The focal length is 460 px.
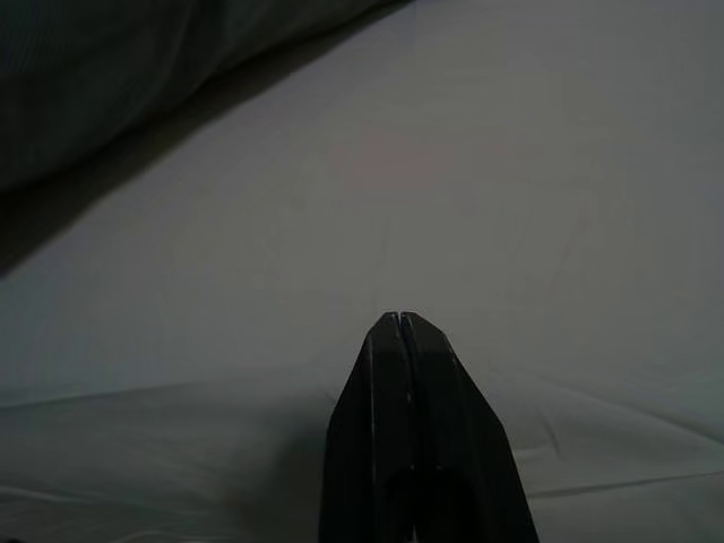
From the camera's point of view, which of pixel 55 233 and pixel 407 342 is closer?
pixel 407 342

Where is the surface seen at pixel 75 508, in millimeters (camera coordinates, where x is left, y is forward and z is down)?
(93, 146, 79)

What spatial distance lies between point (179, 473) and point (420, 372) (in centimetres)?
9.9

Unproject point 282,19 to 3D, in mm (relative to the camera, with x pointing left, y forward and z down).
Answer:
(40, 225, -120)

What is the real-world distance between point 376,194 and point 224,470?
4.70 inches

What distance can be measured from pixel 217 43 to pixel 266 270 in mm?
109

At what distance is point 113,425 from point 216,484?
0.038 m

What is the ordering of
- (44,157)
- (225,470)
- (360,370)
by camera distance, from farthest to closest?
(44,157) > (225,470) > (360,370)

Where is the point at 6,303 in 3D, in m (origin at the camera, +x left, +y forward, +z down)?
(0.126, 0.161, 0.014)

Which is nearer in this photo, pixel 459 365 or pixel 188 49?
pixel 459 365

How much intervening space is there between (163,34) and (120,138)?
57 mm

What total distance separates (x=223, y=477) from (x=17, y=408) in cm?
7.0

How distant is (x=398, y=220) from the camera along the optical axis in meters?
0.187

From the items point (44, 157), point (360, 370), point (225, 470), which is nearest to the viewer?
point (360, 370)

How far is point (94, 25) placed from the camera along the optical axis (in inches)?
6.14

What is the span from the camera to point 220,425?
5.56 inches

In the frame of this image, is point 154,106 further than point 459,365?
Yes

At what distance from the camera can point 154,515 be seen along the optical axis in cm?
14.3

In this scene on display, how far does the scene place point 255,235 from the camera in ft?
0.589

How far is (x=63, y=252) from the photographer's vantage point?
0.574 ft

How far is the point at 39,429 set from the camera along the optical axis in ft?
0.467

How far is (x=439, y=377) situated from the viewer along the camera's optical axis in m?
0.079

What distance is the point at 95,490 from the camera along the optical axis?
14.1cm
